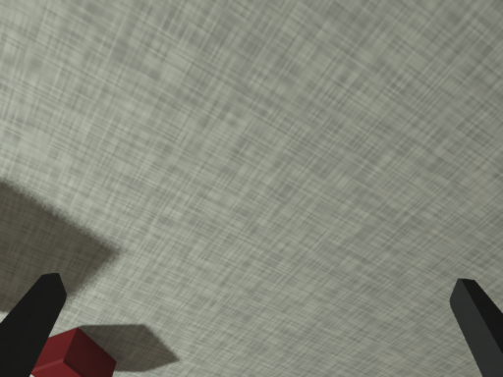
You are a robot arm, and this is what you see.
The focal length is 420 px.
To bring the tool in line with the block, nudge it left.
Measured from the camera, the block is twenty-four centimetres away.
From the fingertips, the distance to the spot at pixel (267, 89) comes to nine centimetres.
